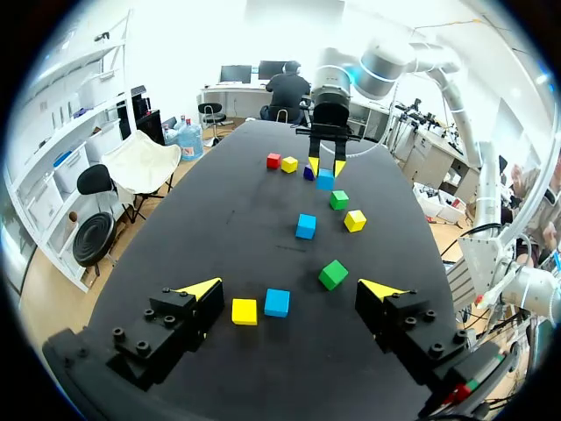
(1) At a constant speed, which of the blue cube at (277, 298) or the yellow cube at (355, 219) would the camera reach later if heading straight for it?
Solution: The yellow cube
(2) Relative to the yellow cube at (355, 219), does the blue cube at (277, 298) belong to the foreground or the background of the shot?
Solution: The foreground
